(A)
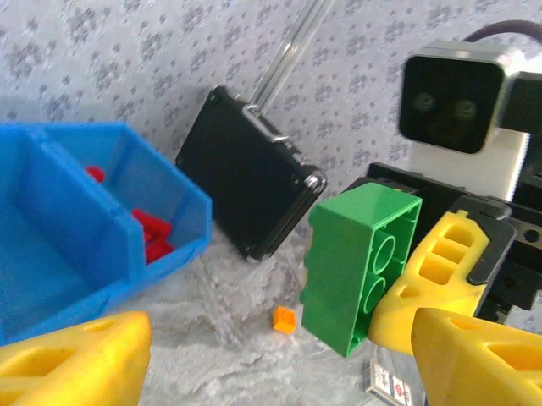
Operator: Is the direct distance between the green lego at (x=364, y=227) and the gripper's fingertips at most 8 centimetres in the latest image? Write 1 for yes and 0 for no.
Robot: 1
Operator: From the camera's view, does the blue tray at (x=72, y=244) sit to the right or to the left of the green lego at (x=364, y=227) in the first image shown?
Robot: Left
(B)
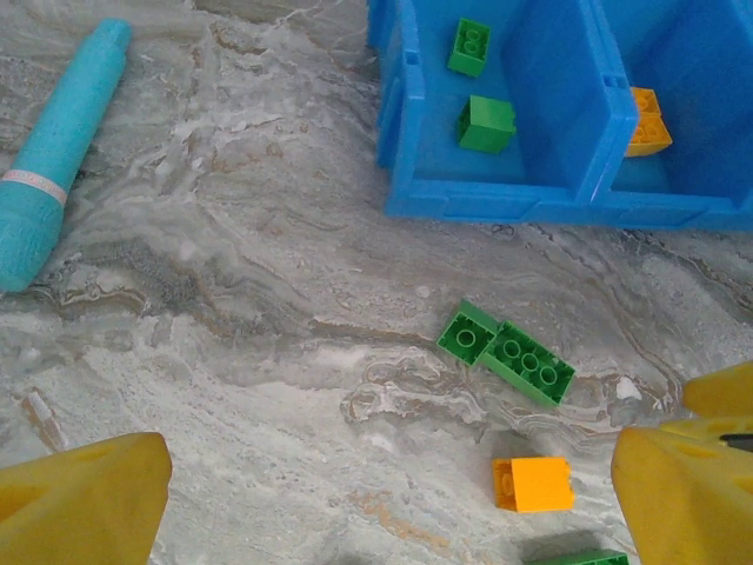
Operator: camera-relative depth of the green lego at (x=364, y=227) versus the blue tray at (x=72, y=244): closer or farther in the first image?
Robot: Closer
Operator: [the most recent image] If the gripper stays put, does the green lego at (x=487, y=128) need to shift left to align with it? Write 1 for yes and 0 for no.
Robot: 1
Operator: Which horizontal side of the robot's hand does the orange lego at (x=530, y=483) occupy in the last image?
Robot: Right
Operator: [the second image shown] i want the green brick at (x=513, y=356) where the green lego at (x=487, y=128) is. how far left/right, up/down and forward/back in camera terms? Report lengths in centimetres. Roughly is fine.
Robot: Left: 1 centimetre, then up: 18 centimetres, then forward: 5 centimetres
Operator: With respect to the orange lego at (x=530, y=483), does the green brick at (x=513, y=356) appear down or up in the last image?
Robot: Up
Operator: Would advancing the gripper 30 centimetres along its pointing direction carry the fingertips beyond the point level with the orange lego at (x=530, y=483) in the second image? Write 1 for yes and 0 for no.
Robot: 1
